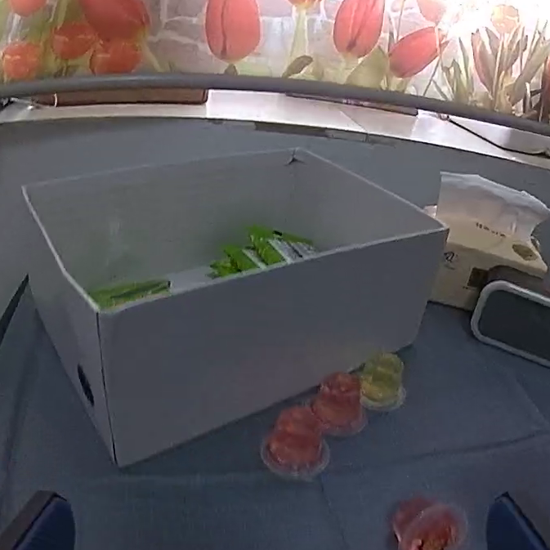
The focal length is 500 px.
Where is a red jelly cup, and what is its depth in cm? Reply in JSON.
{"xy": [335, 405], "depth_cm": 35.4}
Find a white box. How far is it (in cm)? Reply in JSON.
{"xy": [167, 368], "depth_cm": 28.2}
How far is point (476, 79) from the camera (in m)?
0.56
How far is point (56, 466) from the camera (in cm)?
29.7
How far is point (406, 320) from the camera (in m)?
0.42
